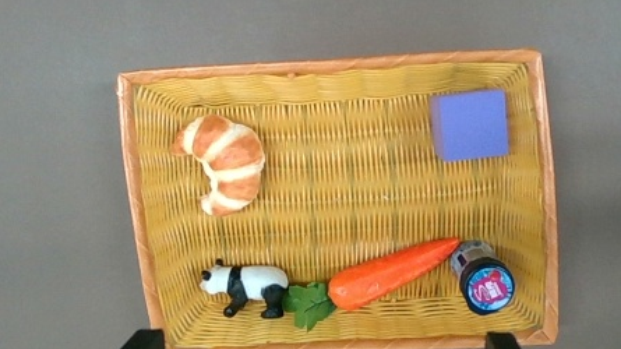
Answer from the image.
Input: At what distance from the camera does the basket near (359, 189) appear?
Output: 56.7 cm
Input: Width across the purple block near (470, 129), please.
Output: 6.7 cm
